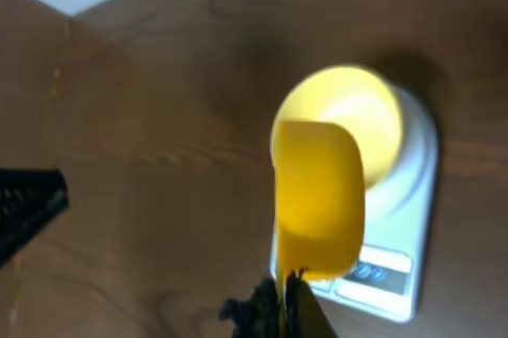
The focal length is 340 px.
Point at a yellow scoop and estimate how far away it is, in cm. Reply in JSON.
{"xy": [336, 150], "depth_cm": 11.1}
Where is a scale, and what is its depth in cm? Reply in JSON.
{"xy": [376, 289], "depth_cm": 31.3}
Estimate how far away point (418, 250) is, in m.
0.294
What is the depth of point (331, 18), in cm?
40.0
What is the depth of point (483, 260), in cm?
28.4
